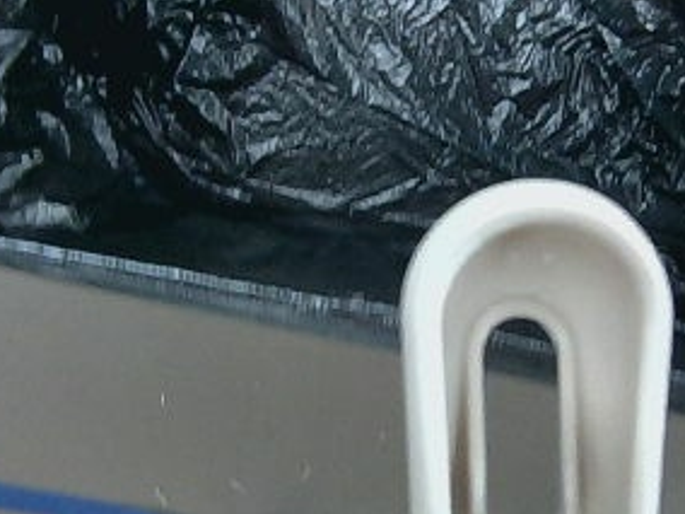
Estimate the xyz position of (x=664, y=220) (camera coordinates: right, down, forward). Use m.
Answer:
(0.100, -0.011, 0.344)

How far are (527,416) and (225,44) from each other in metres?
0.163

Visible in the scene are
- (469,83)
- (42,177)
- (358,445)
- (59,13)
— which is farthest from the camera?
(358,445)

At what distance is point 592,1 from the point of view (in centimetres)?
34.0

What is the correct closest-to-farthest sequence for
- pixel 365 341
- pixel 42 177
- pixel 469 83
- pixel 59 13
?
pixel 365 341, pixel 42 177, pixel 59 13, pixel 469 83

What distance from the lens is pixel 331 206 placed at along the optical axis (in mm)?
349

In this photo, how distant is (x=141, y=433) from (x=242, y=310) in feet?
0.511

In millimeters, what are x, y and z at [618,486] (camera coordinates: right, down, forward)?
(35, 29, 138)

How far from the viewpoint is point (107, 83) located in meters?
0.337

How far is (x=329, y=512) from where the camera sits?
0.408 m

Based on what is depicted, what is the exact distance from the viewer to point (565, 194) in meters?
0.128

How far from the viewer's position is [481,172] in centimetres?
34.9

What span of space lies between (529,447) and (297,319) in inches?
6.28

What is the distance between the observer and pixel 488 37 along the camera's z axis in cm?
34.4

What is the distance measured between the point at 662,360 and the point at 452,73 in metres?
0.226

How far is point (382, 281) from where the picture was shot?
0.291m

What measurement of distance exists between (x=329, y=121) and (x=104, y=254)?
0.341ft

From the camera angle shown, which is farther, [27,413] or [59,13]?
[27,413]

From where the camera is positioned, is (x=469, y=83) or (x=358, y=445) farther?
(x=358, y=445)

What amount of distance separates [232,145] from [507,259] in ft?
0.720

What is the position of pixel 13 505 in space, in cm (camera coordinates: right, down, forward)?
(-11.9, 9.0, 41.7)

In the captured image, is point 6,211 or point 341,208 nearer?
point 6,211

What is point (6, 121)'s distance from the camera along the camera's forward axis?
0.289m
